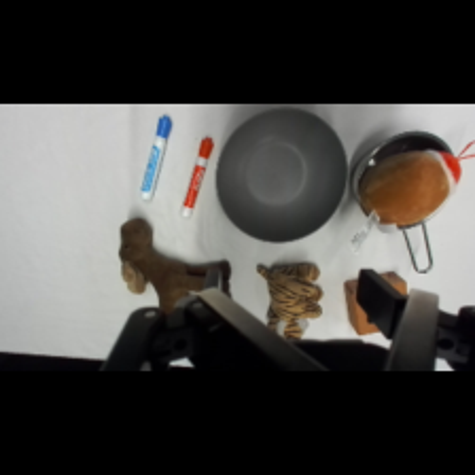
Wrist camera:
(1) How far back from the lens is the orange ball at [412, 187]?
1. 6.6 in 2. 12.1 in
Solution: 2
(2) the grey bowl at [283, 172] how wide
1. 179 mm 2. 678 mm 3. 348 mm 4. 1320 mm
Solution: 1
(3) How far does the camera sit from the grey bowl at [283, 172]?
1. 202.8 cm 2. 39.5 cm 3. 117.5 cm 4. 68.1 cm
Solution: 2
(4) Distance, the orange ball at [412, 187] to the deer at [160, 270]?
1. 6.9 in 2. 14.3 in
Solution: 2
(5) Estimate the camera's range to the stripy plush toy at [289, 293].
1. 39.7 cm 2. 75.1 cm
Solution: 1
